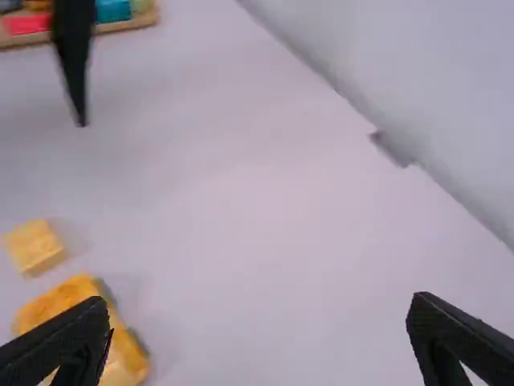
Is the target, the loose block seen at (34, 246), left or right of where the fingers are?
Left, as far as I can tell.
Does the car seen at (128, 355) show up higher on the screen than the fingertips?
No.
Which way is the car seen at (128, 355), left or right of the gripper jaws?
Left, judging by the image.
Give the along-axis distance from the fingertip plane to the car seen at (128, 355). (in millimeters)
About 74 millimeters.
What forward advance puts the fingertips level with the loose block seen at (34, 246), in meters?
0.139 meters along the approach axis.
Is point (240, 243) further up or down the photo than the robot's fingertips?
Point (240, 243) is further up in the photo.
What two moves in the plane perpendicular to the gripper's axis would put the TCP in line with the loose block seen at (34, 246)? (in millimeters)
The gripper should go 182 millimeters left and 74 millimeters down.
